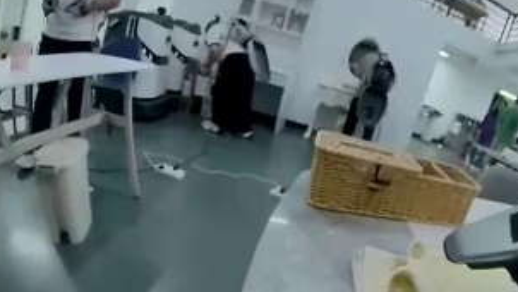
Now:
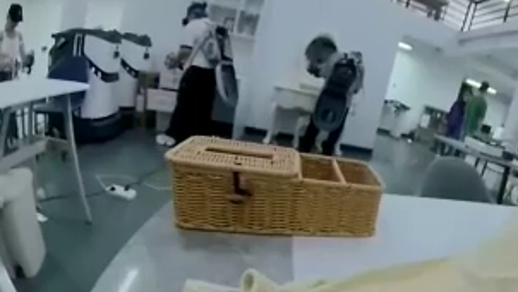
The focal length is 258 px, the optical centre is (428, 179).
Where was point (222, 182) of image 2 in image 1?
[363, 172]
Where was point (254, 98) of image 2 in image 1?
[298, 94]
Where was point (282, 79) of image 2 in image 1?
[326, 78]
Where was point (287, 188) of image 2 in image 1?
[413, 181]
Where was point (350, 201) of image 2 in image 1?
[455, 197]
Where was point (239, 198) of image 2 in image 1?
[376, 186]
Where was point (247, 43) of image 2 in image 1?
[295, 40]
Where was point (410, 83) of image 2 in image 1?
[444, 90]
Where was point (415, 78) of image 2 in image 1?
[450, 85]
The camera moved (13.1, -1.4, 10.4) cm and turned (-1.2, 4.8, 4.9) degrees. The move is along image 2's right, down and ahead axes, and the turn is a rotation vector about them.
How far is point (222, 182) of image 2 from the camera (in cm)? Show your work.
Match in image 1: (363, 172)
Lens distortion: too large to triangulate
Estimated depth ≈ 28.2 cm
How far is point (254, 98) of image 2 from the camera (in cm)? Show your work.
Match in image 1: (298, 94)
Lens distortion: too large to triangulate
Estimated depth ≈ 297.8 cm
